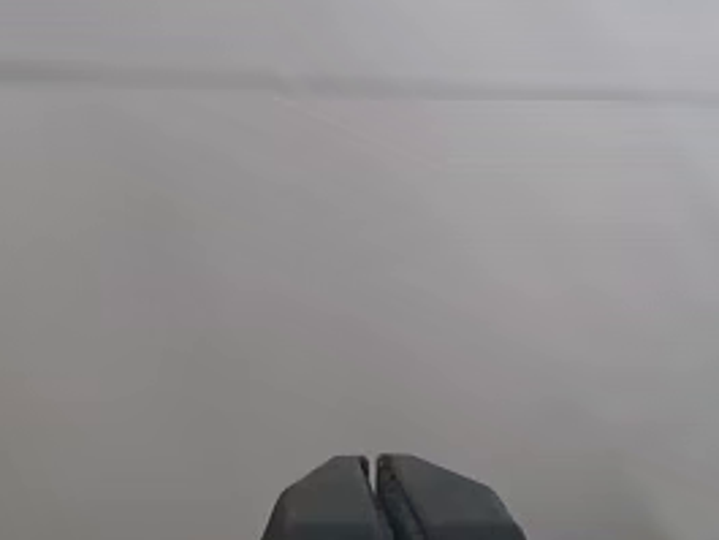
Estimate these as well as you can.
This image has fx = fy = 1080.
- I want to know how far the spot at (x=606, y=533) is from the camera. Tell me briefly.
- 0.181 m, roughly.
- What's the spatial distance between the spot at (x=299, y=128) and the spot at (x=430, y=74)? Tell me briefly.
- Estimated: 0.046 m.
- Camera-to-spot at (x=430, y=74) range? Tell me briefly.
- Roughly 0.253 m.
